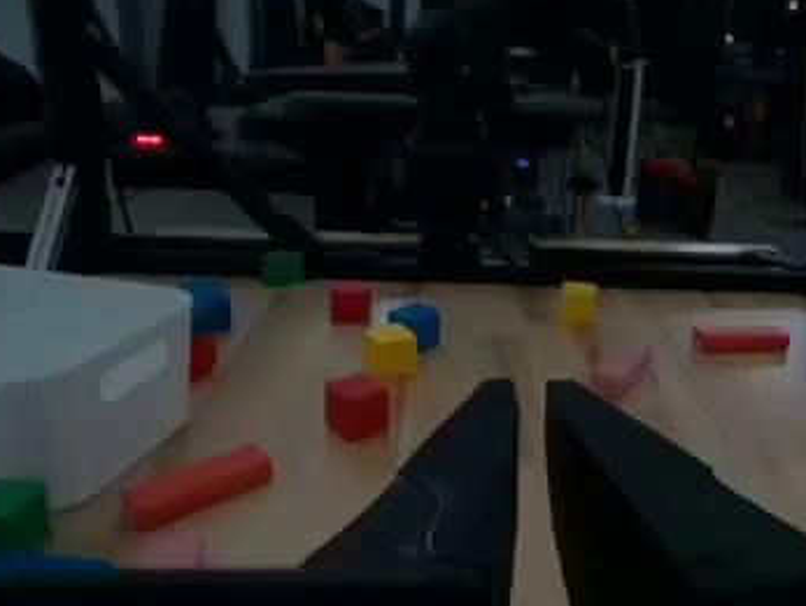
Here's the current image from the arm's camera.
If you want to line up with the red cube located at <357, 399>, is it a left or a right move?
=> Confirmed: left.
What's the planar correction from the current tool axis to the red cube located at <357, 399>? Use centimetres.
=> The in-plane displacement from the gripper axis to the red cube located at <357, 399> amounts to 7.4 centimeters left and 17.3 centimeters down.
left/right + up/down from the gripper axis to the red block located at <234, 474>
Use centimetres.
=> Move the gripper 13.4 centimeters left and 18.5 centimeters down.
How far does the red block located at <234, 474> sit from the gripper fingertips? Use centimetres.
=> About 34.0 centimeters straight-line.
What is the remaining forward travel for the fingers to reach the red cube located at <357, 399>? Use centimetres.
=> 31.2 centimeters more.
